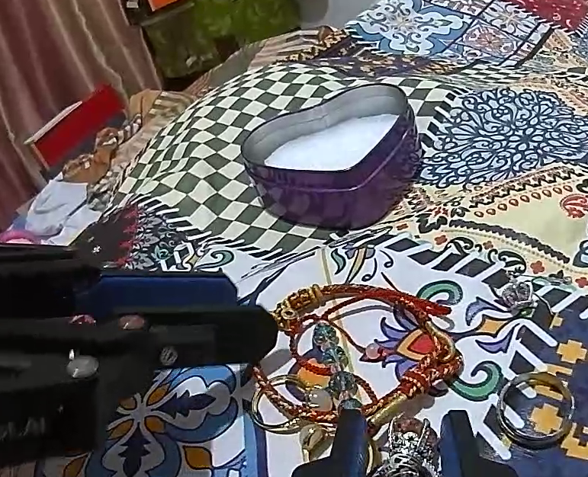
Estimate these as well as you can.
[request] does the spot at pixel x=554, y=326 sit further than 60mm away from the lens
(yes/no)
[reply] Yes.
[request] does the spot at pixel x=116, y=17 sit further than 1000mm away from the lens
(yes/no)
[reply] Yes.
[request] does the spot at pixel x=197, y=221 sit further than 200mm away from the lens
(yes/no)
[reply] Yes.
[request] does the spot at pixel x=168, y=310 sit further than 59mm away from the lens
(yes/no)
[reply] Yes.
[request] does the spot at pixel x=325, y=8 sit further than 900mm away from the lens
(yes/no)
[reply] Yes.
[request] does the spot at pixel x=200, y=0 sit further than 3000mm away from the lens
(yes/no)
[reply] No.
